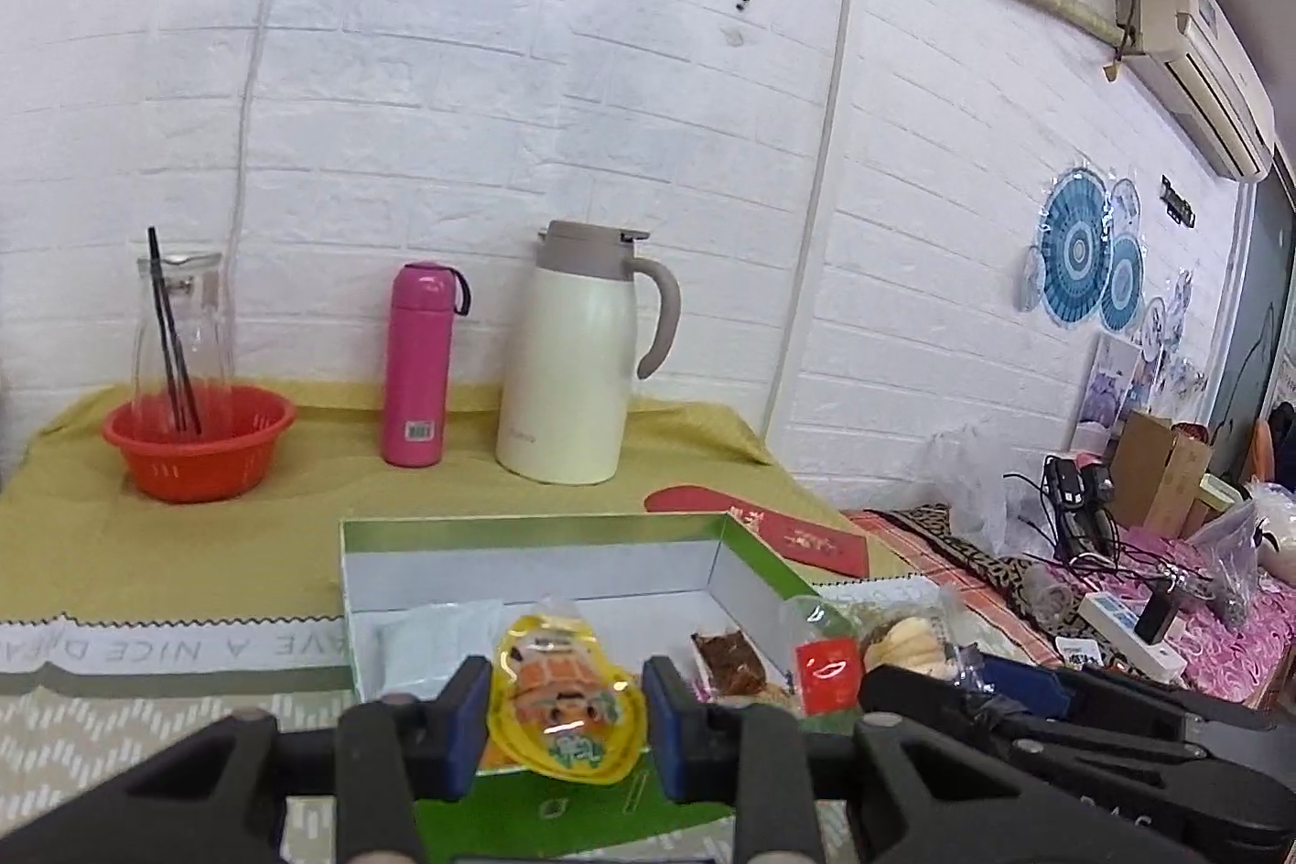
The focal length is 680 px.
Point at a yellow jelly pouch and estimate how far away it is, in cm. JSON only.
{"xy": [566, 713], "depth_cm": 14.8}
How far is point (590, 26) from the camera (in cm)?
59.7
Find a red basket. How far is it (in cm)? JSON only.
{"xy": [185, 473], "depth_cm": 49.2}
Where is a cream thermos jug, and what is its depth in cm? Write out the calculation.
Position in the image: (571, 345)
Endpoints: (548, 483), (623, 229)
Apparent size = √((623 − 548)² + (483 − 229)²) = 265 px
True size ≈ 26.2 cm
Depth = focal length × true size ÷ apparent size = 680 × 26.2 ÷ 265 = 67.2 cm
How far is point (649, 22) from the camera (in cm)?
61.3
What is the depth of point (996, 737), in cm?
15.0
